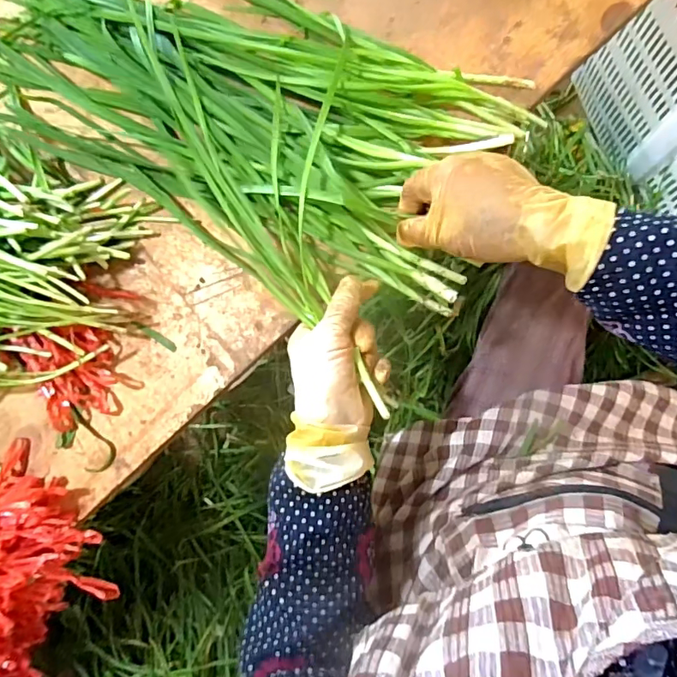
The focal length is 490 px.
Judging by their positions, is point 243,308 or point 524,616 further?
point 243,308

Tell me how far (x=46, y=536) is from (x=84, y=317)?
0.173 meters

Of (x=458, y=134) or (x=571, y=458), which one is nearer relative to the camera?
(x=458, y=134)

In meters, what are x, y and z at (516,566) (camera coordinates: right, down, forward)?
(0.094, 0.120, 0.256)

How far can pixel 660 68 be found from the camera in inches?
23.26

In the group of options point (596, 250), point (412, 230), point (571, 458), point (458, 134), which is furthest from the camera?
point (571, 458)

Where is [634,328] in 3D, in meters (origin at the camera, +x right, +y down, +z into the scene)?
(0.176, -0.006, 0.279)

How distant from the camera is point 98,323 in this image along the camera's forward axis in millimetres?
394

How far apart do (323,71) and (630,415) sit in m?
0.438

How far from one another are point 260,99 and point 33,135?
209 mm

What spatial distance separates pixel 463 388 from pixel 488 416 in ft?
0.213

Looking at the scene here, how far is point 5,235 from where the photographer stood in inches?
14.49

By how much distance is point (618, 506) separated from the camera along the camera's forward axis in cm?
34.8

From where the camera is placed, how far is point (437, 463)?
1.538 ft

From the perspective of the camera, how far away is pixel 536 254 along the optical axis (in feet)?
0.894

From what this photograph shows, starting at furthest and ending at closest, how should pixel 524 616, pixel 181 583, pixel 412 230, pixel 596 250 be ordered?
pixel 181 583 → pixel 412 230 → pixel 596 250 → pixel 524 616

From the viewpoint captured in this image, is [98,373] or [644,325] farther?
[98,373]

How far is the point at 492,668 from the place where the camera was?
205mm

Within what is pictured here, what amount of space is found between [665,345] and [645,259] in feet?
0.193

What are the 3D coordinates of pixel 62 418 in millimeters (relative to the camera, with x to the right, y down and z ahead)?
(-223, 64, 412)

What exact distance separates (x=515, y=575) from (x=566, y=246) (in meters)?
0.175

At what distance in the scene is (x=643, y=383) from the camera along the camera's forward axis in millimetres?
486

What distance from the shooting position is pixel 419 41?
41.8cm
